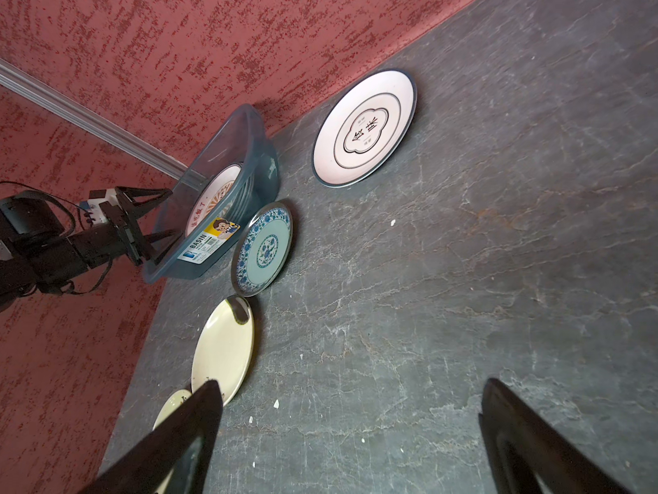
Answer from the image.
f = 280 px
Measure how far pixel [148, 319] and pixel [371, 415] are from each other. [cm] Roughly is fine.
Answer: Approx. 70 cm.
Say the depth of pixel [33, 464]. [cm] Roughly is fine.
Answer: Approx. 58 cm.
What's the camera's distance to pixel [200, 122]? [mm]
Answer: Approx. 673 mm.
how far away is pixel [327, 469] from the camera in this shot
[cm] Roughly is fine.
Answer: Approx. 26 cm.
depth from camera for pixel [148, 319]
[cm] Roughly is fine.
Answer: Approx. 75 cm.
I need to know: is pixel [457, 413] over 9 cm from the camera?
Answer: Yes.
